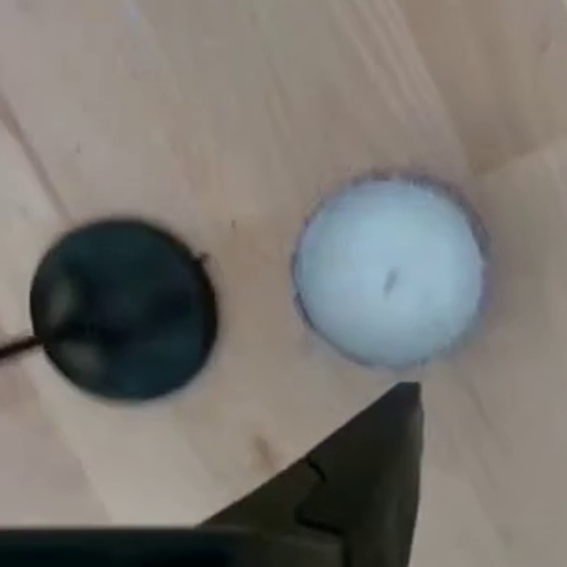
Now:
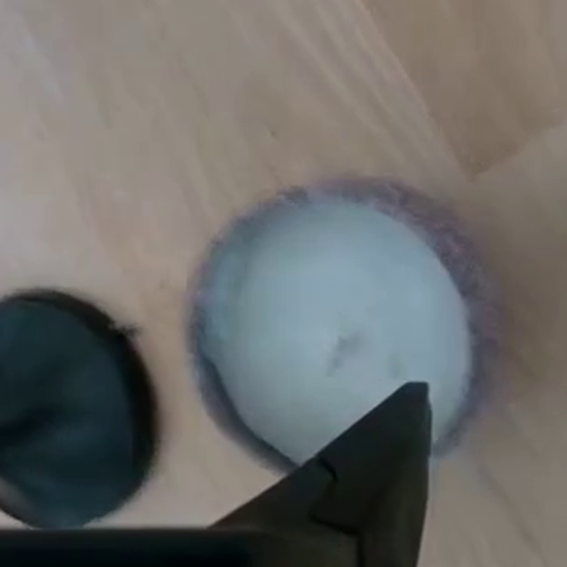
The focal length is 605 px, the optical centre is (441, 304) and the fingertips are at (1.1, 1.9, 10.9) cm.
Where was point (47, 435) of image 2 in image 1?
[131, 330]
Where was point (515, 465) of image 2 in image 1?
[491, 377]
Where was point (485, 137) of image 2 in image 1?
[488, 150]
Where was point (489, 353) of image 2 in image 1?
[482, 296]
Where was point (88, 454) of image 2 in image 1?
[161, 346]
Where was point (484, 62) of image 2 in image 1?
[493, 94]
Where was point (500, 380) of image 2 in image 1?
[490, 314]
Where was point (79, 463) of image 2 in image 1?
[153, 352]
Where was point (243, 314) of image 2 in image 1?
[326, 255]
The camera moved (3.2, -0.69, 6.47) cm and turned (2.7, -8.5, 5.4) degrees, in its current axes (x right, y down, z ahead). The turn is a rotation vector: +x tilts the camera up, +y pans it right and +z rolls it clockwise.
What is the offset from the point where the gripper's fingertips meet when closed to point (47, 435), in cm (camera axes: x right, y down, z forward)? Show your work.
Same point in image 1: (131, 330)
Lens distortion: small
Without the rotation = (131, 330) rotated by (-2.7, 8.5, -5.4) degrees = (241, 380)
Shift in x = 241 - 47 = 194 px
Pixels from centre = 241 - 441 = -200 px
Depth = (focal length · move right - pixels from centre · move ahead) / shift = (605 · 3.2 - (-200) · 6.47) / 194 = (1936 - (-1294)) / 194 = 3230 / 194 = 16.6 cm
Right of the camera ≈ -11.0 cm
Down from the camera ≈ 3.6 cm
From the fingertips = (right, down, depth) - fingertips = (-11.0, 3.6, 16.6) - (1.1, 1.9, 10.9) = (-12.1, 1.7, 5.7) cm
Between the fingers? no
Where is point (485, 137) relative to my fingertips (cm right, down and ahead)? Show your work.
Same point in image 1: (488, 150)
Lens distortion: small
Without the rotation = (488, 150) rotated by (-2.7, 8.5, -5.4) degrees = (565, 169)
Shift in x = 565 - 485 = 80 px
Pixels from centre = 565 - 441 = 124 px
Depth = (focal length · move right - pixels from centre · move ahead) / shift = (605 · 3.2 - 124 · 6.47) / 80 = (1936 - 802.28) / 80 = 1133.72 / 80 = 14.2 cm
Right of the camera = (x - centre x) · depth / focal length = (485 - 441) · 14.2 / 605 = 1.0 cm
Down from the camera = (y - centre y) · depth / focal length = (137 - 304) · 14.2 / 605 = -3.9 cm
From the fingertips = (right, down, depth) - fingertips = (1.0, -3.9, 14.2) - (1.1, 1.9, 10.9) = (-0.1, -5.8, 3.3) cm
Between the fingers? no
